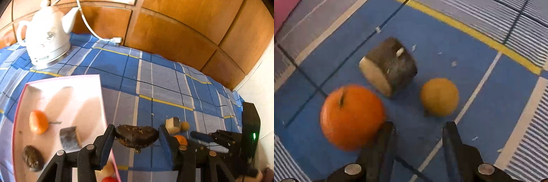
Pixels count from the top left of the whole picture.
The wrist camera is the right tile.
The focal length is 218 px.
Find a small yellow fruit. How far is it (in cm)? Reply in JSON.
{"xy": [439, 97], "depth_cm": 12.9}
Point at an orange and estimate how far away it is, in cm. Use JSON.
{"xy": [352, 116], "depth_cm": 10.8}
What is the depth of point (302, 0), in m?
0.21
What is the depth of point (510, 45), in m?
0.16
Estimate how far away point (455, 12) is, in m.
0.18
